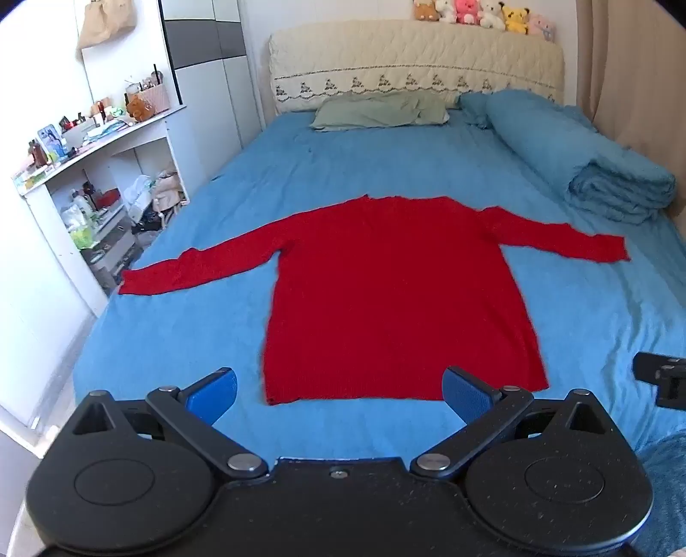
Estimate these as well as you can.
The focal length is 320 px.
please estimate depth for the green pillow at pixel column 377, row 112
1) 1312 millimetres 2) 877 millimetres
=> 1) 1312 millimetres
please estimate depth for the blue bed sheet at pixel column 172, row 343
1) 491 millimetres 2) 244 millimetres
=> 1) 491 millimetres
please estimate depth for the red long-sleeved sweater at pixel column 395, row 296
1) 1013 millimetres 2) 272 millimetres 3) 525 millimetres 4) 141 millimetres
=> 3) 525 millimetres
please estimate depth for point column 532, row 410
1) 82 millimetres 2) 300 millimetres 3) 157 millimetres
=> 1) 82 millimetres
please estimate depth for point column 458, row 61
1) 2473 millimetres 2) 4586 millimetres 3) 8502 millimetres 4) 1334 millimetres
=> 4) 1334 millimetres
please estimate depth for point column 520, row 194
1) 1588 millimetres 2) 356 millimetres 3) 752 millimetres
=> 3) 752 millimetres
